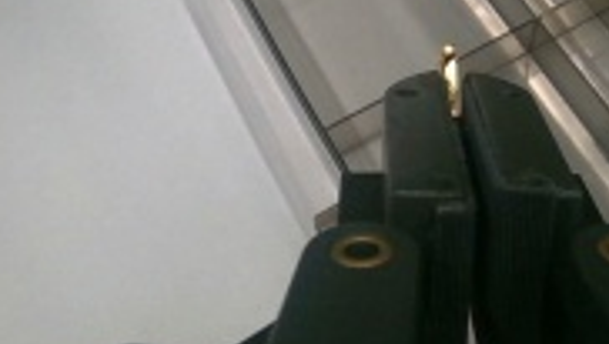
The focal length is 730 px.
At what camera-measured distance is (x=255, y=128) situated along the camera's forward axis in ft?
0.68

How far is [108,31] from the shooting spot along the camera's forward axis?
229mm

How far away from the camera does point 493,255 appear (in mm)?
75

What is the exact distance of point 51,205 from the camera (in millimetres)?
208

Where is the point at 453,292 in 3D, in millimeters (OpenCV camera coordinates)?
(15, 12, 76)

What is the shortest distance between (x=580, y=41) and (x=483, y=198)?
144 mm

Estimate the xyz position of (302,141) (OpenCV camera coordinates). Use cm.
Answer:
(0.0, -0.9, 20.5)

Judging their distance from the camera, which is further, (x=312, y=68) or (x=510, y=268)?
(x=312, y=68)

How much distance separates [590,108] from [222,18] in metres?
0.11

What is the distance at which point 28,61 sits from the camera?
0.749 feet

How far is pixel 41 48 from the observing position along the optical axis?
229mm

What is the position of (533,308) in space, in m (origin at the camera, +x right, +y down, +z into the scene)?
(0.024, 0.014, 0.076)

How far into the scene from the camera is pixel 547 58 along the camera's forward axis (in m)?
0.20

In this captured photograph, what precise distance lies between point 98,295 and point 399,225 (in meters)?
0.14

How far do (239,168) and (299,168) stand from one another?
0.055ft

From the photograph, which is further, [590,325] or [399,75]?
[399,75]

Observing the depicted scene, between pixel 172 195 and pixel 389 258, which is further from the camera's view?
pixel 172 195

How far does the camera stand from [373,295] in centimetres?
6.5

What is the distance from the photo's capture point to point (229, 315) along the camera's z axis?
19.0 cm

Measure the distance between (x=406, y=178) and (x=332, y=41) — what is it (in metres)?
0.14

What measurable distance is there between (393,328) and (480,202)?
0.02 meters
